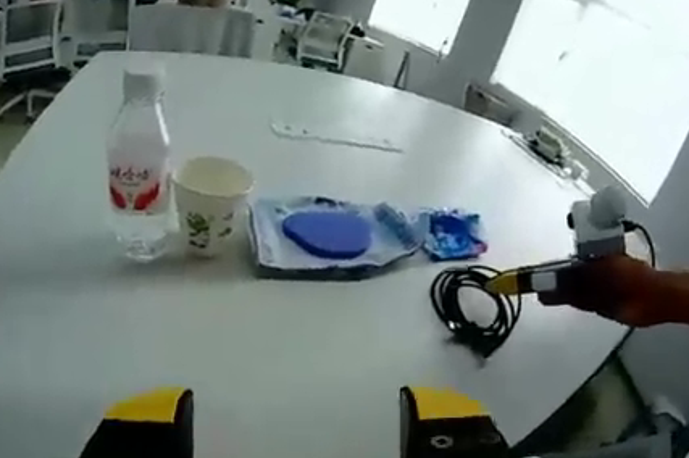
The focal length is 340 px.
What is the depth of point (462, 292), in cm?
39.1
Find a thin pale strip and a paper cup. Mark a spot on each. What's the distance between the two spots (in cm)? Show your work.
Thin pale strip: pixel (331, 136), depth ≈ 64.0 cm
Paper cup: pixel (213, 202), depth ≈ 27.9 cm
Difference in the image plane ≈ 22.0 cm
Depth difference = 64.0 - 27.9 = 36.1 cm
Distance = √(difference in the image plane² + depth difference²) = √(22.0² + 36.1²) = 42.3 cm
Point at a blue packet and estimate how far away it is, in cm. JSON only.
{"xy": [455, 234], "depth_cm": 46.4}
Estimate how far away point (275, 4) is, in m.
3.105
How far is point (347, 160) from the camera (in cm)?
58.1
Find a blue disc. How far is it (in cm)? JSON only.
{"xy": [329, 234], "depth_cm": 38.6}
